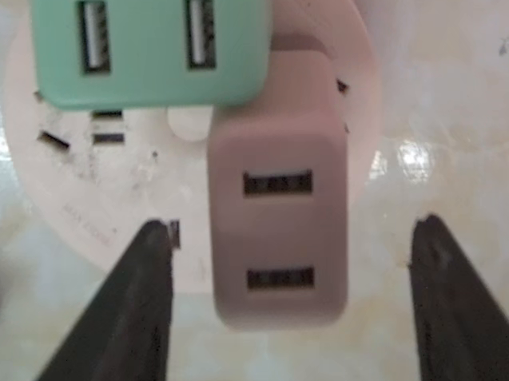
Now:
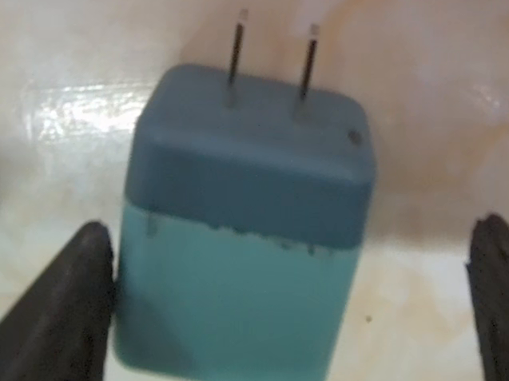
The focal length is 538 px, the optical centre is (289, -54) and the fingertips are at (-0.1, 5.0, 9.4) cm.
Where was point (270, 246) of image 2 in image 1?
out of view
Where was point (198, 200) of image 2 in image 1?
out of view
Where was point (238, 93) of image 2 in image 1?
out of view
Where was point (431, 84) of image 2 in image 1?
[51, 277]
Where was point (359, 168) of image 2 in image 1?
out of view
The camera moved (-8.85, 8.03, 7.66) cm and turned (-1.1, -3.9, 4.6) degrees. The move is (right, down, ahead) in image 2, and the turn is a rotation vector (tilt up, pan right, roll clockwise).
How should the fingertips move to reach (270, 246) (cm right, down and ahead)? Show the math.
Match in image 1: out of view, so can't triangulate
Depth: about 8.7 cm
Right of the camera: about -0.3 cm
Down from the camera: about 4.5 cm
Offset = (right, down, depth) - fingertips = (-0.3, 4.5, 8.7) - (-0.1, 5.0, 9.4) = (-0.2, -0.5, -0.7) cm
If I closed now, would that point be between the fingertips? yes
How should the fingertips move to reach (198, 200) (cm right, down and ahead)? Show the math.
Match in image 1: out of view, so can't triangulate
Depth: about 8.6 cm
Right of the camera: about -1.4 cm
Down from the camera: about 3.8 cm
Offset = (right, down, depth) - fingertips = (-1.4, 3.8, 8.6) - (-0.1, 5.0, 9.4) = (-1.3, -1.2, -0.8) cm
If I closed now, would that point be between the fingertips? maybe
